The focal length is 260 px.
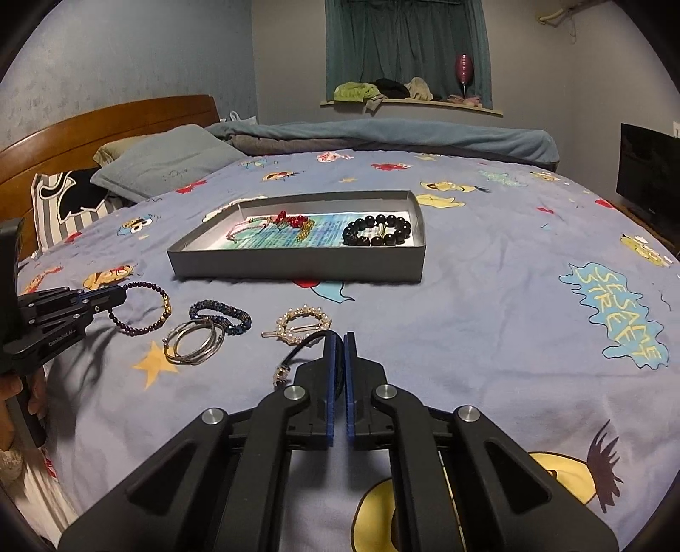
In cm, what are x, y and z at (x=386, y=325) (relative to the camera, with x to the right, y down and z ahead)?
(3.5, 3.4, 18.3)

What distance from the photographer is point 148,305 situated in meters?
0.237

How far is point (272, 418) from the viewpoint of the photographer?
64 mm

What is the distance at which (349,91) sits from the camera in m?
1.851

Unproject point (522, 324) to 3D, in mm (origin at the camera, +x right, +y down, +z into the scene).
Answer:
(143, 36, 161)

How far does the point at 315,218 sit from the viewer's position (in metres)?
0.398

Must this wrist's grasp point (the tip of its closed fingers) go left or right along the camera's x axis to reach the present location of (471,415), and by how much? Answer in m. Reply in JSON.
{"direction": "right", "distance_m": 0.039}

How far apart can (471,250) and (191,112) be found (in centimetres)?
186.4

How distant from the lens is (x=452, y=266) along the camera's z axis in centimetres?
24.2

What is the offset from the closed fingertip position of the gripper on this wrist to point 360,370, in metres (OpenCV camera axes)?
(0.008, -0.002, -0.036)

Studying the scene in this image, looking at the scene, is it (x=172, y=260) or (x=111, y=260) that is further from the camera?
(x=111, y=260)

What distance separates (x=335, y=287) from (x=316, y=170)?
63.2cm

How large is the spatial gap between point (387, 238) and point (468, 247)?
0.096 metres

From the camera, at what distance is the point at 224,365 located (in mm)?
164

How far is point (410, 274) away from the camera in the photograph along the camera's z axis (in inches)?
8.86

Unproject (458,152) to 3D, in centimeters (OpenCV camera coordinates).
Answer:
(53.8, -55.3, 96.6)

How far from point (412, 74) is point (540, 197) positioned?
252.0 centimetres

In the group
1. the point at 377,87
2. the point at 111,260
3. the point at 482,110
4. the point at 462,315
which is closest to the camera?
the point at 462,315

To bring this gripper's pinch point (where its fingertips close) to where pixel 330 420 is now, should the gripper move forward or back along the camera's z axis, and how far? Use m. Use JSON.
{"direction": "back", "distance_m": 0.061}

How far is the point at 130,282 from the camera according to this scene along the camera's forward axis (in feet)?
0.925

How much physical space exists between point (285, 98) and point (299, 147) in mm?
1428

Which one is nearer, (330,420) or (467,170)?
(330,420)

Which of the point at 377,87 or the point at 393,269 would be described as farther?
the point at 377,87

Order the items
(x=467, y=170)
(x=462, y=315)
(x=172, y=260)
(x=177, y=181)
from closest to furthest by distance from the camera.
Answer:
(x=462, y=315)
(x=172, y=260)
(x=467, y=170)
(x=177, y=181)

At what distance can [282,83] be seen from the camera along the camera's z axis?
6.345ft

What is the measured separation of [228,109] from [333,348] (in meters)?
2.346

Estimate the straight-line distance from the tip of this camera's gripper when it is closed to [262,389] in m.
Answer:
0.057
